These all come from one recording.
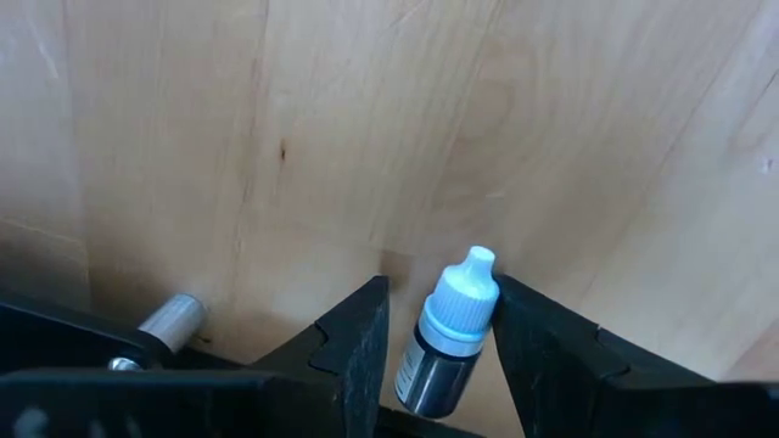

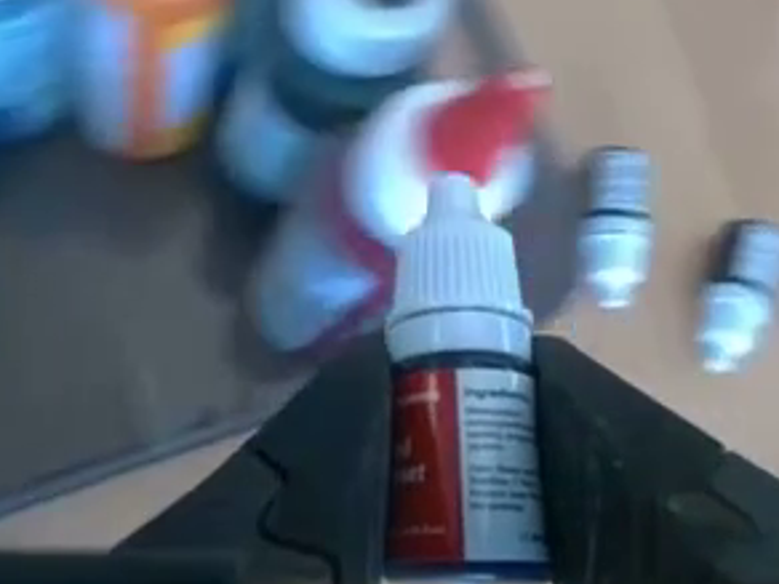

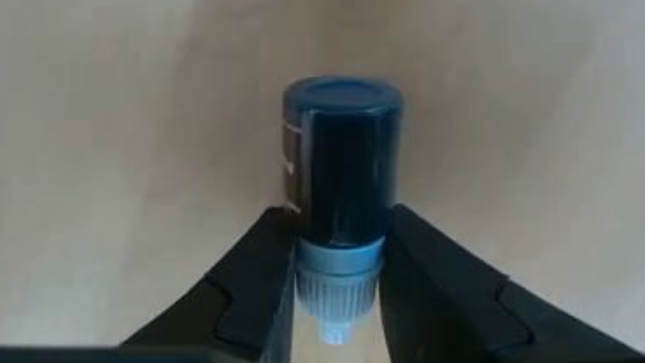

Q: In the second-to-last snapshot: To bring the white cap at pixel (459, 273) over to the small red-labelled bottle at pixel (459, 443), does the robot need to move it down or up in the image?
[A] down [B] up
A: [A]
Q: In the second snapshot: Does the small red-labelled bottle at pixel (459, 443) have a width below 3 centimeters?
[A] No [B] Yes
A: [B]
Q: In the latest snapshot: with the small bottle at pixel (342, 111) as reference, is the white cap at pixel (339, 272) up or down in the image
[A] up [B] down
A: [B]
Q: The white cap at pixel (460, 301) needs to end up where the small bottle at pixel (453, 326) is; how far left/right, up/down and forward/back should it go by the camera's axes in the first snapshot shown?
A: left: 0.1 centimeters; down: 0.6 centimeters; forward: 0.2 centimeters
